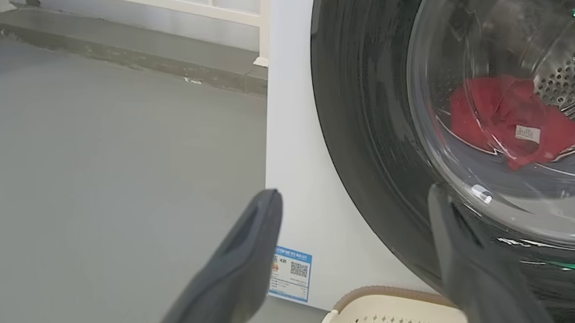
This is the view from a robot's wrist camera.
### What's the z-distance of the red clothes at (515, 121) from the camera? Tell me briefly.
Estimated at 0.421 meters.

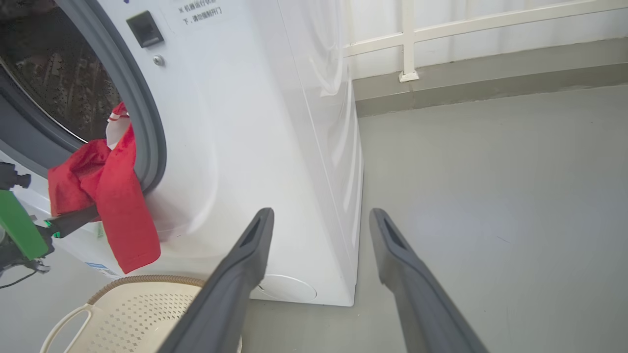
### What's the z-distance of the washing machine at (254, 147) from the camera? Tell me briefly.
Estimated at 0.199 meters.

